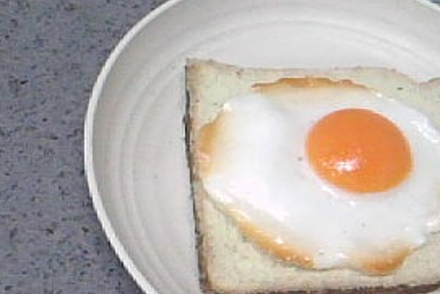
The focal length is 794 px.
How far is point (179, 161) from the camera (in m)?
0.324
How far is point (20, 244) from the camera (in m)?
0.295
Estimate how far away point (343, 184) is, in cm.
30.2
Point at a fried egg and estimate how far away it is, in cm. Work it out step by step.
Pixel: (338, 167)
Edges: (254, 87), (408, 254)
Size in the image = √((408 − 254)² + (254 − 87)²) = 227 px
Actual size ≈ 9.0 cm
Distance = focal length × actual size ÷ size in the image = 794 × 9.0 ÷ 227 = 31.5 cm
